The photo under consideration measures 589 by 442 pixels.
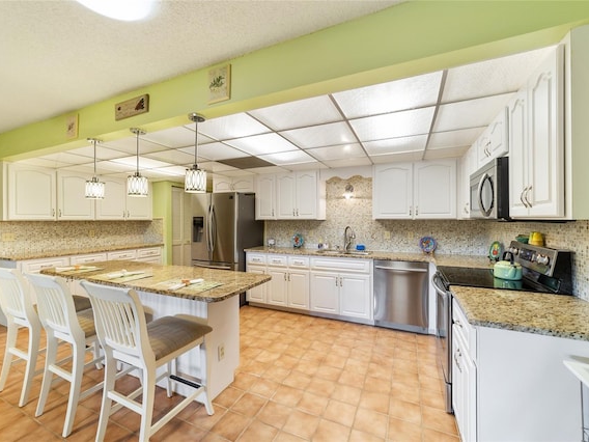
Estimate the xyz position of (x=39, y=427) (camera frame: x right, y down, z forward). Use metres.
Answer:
(-1.62, 1.32, 1.65)

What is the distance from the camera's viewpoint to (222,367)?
2.02 meters

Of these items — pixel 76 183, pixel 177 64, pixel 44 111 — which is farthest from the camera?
pixel 76 183

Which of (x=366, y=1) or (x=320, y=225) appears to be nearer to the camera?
(x=366, y=1)

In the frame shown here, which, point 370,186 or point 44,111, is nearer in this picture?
point 44,111

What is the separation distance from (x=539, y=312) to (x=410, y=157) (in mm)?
2238

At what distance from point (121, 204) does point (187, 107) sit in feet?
12.6

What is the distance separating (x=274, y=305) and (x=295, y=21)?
3.43m

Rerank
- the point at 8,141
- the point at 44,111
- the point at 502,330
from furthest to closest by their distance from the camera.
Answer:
the point at 8,141 → the point at 44,111 → the point at 502,330

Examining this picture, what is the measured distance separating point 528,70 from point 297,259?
9.72 feet

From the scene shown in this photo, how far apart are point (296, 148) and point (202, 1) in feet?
5.42

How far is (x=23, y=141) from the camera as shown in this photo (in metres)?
2.86

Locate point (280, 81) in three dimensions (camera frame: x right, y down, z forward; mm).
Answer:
(-83, -811, 1518)

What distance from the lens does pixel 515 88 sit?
152 centimetres

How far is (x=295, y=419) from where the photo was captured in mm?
1742

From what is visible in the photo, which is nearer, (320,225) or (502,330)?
(502,330)

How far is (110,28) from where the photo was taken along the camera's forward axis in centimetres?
139

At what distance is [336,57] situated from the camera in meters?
1.38

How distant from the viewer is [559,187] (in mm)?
1132

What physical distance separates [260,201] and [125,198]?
2.62 metres

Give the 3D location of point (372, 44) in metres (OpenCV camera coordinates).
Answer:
(0.39, -0.89, 1.31)

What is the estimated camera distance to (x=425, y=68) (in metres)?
1.30

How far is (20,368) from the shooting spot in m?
2.32
